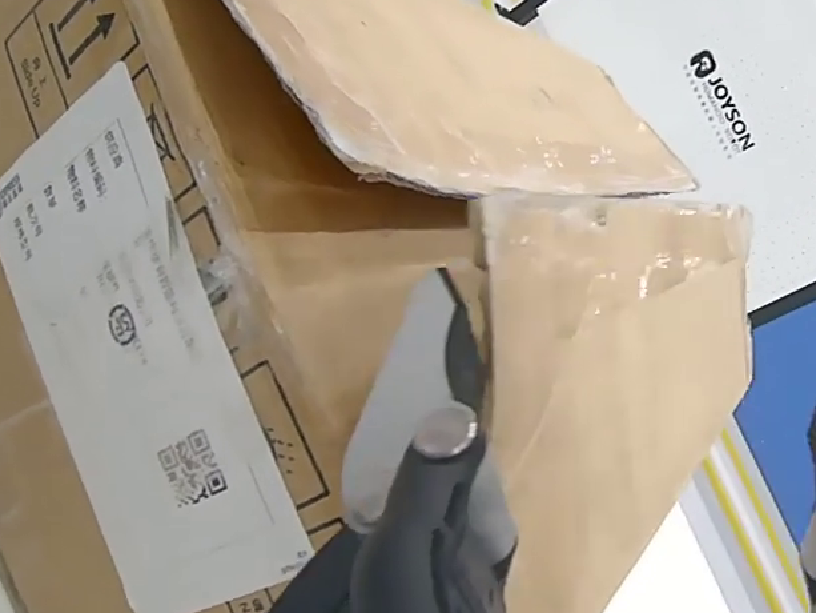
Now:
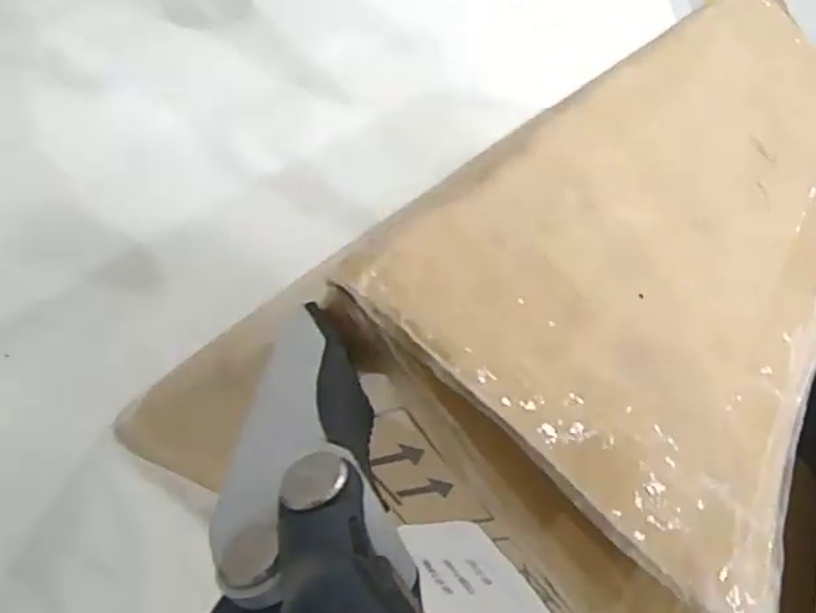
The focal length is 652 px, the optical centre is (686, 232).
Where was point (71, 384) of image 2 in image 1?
out of view
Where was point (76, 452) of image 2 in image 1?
out of view
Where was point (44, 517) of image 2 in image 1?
out of view
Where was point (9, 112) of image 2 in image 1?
out of view
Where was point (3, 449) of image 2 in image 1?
out of view
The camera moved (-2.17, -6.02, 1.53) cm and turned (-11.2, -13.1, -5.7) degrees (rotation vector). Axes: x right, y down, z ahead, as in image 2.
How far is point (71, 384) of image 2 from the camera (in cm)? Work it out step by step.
Same point in image 1: out of view, so can't triangulate
Depth by eye ≈ 20.4 cm
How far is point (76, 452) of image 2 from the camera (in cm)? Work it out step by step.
Same point in image 1: out of view, so can't triangulate
Depth by eye ≈ 20.0 cm
